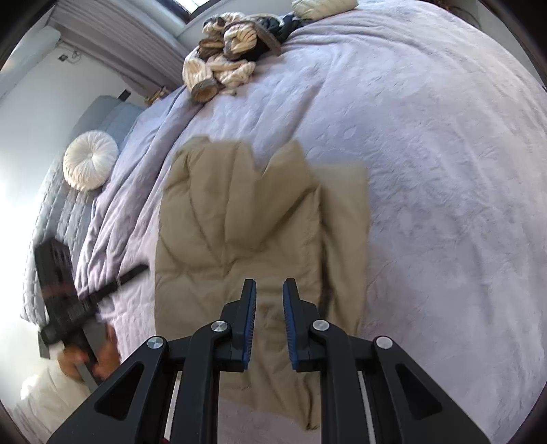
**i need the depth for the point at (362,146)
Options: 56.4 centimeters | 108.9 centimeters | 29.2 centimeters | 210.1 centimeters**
29.2 centimeters

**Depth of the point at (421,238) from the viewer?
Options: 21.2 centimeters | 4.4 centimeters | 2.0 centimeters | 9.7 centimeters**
21.2 centimeters

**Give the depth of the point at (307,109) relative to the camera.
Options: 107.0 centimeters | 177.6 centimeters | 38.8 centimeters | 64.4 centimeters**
38.8 centimeters

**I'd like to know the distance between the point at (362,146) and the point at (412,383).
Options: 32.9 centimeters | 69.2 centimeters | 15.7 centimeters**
32.9 centimeters

